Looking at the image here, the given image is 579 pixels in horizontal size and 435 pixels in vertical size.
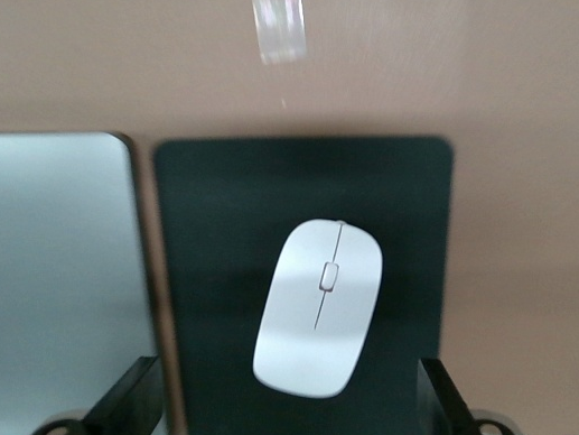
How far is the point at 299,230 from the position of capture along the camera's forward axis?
0.795 feet

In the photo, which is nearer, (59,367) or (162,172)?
(162,172)

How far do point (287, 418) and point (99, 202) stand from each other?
0.178m

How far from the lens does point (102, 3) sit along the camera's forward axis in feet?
0.703

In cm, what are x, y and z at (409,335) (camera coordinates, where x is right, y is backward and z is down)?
(7.3, -26.0, 7.1)

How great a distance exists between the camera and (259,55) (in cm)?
21.6

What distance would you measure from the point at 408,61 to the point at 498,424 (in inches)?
6.61

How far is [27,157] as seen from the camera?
23.6cm

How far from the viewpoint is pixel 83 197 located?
24.0cm

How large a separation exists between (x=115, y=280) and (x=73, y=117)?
0.303 feet

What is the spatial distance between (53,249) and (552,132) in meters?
0.278

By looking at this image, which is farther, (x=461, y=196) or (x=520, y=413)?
(x=520, y=413)

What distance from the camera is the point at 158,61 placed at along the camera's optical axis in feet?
0.725

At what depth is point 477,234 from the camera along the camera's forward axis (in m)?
0.237

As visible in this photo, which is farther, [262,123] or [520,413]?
[520,413]

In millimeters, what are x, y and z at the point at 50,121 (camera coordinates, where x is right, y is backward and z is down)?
(-126, -235, -51)

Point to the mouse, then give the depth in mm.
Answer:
(317, 306), 250 mm

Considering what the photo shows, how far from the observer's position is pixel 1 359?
0.909ft
